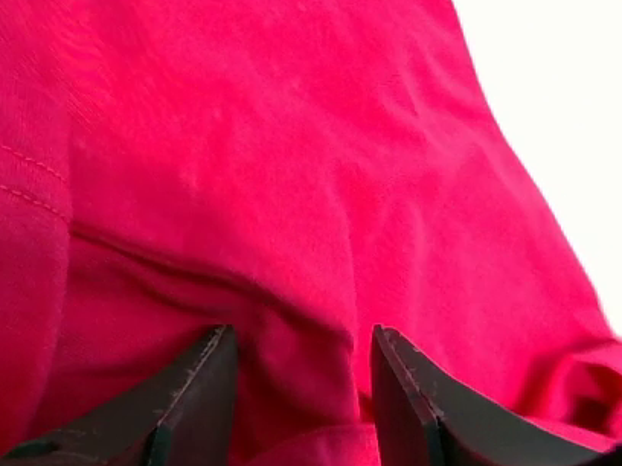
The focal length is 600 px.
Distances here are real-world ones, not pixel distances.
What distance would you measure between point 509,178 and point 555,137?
0.079m

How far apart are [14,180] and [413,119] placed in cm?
13.5

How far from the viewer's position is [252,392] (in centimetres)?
14.1

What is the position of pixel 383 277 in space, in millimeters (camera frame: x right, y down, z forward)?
(22, 14, 181)

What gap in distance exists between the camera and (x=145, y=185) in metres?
0.124

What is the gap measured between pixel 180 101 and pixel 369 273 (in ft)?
0.247

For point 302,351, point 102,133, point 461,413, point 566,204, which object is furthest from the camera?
point 566,204

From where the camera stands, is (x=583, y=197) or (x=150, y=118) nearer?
(x=150, y=118)

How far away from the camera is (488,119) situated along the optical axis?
0.805 ft

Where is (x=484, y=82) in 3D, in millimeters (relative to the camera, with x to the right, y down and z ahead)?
(73, -63, 257)

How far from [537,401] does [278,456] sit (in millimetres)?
158

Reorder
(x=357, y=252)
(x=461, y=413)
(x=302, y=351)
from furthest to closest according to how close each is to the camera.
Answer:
1. (x=357, y=252)
2. (x=302, y=351)
3. (x=461, y=413)

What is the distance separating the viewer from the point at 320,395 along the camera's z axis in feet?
0.467

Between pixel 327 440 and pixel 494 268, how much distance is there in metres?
0.131

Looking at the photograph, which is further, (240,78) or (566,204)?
(566,204)

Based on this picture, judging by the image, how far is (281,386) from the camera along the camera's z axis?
14.0 cm

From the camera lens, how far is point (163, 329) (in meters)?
0.127

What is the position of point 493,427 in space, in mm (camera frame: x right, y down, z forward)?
(25, 26, 80)

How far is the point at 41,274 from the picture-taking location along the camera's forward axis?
0.106 meters

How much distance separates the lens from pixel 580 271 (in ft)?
0.958

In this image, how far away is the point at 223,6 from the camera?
15.2cm

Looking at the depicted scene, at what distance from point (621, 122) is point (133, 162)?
0.376 m

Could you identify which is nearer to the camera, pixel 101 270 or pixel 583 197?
pixel 101 270
